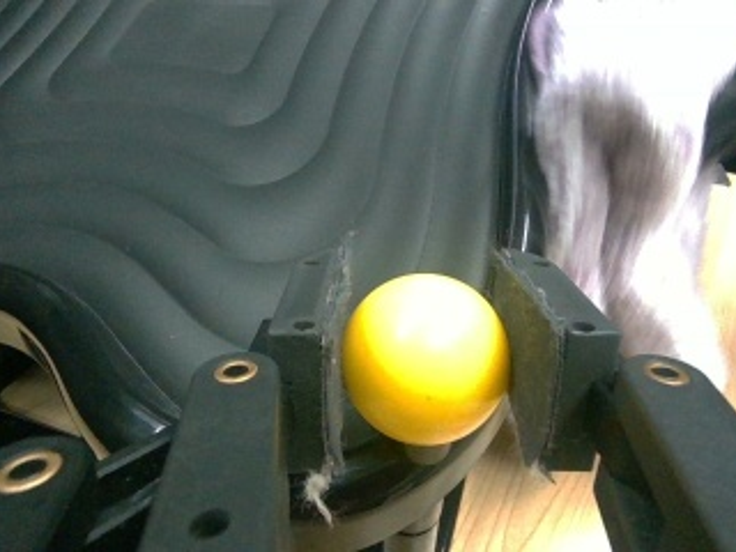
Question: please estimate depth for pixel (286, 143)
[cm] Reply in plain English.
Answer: Seen from the camera, pixel (286, 143) lies at a depth of 18.4 cm.

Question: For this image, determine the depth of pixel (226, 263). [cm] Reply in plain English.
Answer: Pixel (226, 263) is at a depth of 15.2 cm.

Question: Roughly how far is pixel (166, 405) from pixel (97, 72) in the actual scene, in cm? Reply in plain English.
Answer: The distance of pixel (166, 405) from pixel (97, 72) is about 17.0 cm.

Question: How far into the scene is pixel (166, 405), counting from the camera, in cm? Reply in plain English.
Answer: The distance from the camera to pixel (166, 405) is 10.5 cm.

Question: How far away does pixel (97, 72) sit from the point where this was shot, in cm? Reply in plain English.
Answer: Pixel (97, 72) lies at roughly 21.0 cm from the camera.

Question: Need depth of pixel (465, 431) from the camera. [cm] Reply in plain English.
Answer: From where the picture was taken, pixel (465, 431) is about 8.7 cm away.

